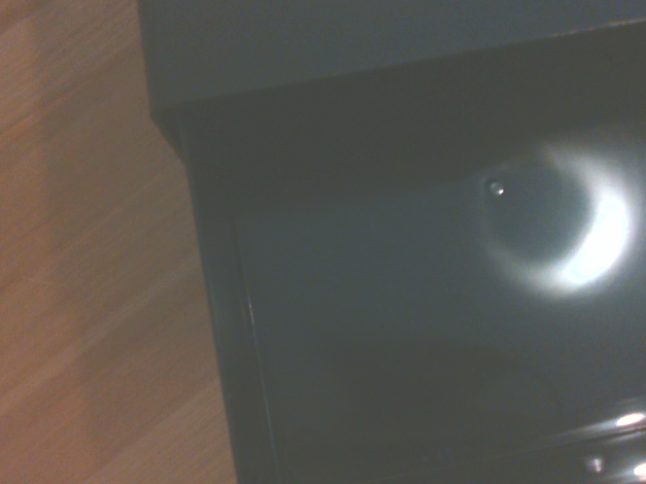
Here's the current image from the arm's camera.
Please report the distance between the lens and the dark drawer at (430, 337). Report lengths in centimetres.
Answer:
27.3
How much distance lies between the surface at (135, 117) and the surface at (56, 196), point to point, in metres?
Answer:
0.053
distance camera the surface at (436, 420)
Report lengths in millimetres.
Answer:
267
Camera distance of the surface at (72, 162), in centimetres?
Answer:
29.9
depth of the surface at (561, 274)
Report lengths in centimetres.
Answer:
27.6
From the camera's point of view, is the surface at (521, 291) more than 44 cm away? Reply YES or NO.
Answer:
NO.
